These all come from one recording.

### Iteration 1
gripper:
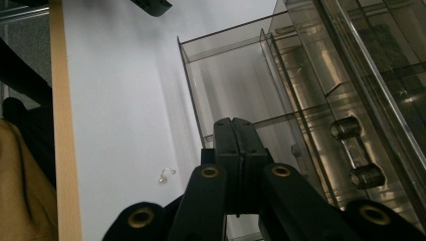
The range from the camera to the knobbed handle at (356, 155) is 10.8 centimeters.
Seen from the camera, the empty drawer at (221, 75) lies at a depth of 22.0 centimeters.

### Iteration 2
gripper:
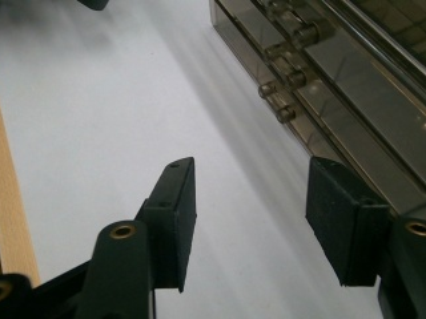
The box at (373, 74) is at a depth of 12.1 centimeters.
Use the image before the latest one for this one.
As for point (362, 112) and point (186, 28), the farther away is point (186, 28).
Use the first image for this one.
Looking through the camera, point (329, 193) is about 15.8 centimeters away.
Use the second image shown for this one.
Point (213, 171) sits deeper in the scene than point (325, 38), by 7.3 centimeters.
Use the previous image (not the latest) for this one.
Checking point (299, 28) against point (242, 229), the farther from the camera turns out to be point (242, 229).
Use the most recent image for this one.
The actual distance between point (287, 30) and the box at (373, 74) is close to 5.1 centimeters.
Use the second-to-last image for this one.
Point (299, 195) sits 5.9 centimeters from the camera.
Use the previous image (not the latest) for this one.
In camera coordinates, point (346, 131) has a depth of 10.9 centimeters.
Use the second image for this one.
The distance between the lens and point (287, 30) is 14.9 centimeters.
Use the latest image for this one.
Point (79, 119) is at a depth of 24.2 centimeters.
